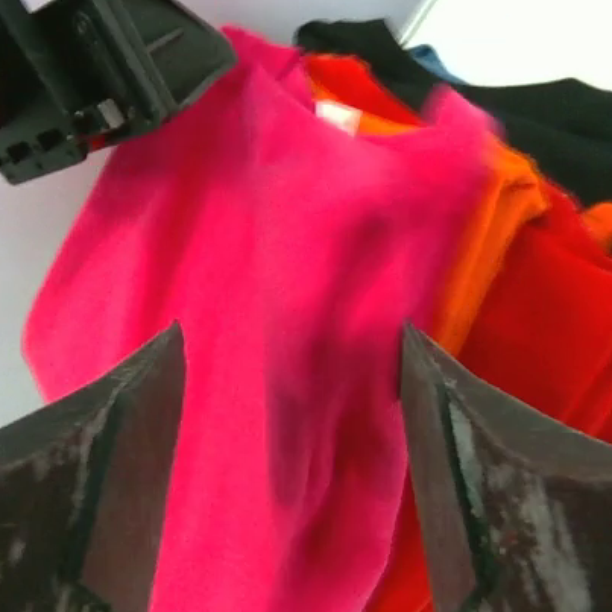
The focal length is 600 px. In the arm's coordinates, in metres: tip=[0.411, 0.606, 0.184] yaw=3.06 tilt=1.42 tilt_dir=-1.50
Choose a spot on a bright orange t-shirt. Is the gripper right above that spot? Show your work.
Bright orange t-shirt: at (492, 239)
Where the gripper would land: (393, 379)
Error right in the image ≈ 0.030 m
Error up in the image ≈ 0.042 m
Image right, in the arm's axes = (cos(yaw), sin(yaw)) = (cos(3.06), sin(3.06)) = (-0.997, 0.082)
Image up, in the arm's axes = (-sin(yaw), cos(yaw)) = (-0.082, -0.997)
Move = error right * image right + error up * image up = 0.030 * (-0.997, 0.082) + 0.042 * (-0.082, -0.997) = (-0.033, -0.039) m
New position = tip + move = (0.411, 0.606) + (-0.033, -0.039) = (0.378, 0.567) m
Length of the move = sqrt((-0.033)^2 + (-0.039)^2) = 0.051 m
Lined up (within 0.02 m)? 0.051 >= 0.02, so no
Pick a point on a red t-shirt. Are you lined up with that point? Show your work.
Red t-shirt: at (585, 340)
Where the gripper would land: (393, 379)
Error right in the image ≈ 0.044 m
Error up in the image ≈ 0.010 m
Image right, in the arm's axes = (cos(yaw), sin(yaw)) = (cos(3.06), sin(3.06)) = (-0.997, 0.082)
Image up, in the arm's axes = (-sin(yaw), cos(yaw)) = (-0.082, -0.997)
Move = error right * image right + error up * image up = 0.044 * (-0.997, 0.082) + 0.010 * (-0.082, -0.997) = (-0.045, -0.006) m
New position = tip + move = (0.411, 0.606) + (-0.045, -0.006) = (0.366, 0.600) m
Length of the move = sqrt((-0.045)^2 + (-0.006)^2) = 0.045 m
Lined up (within 0.02 m)? 0.045 >= 0.02, so no
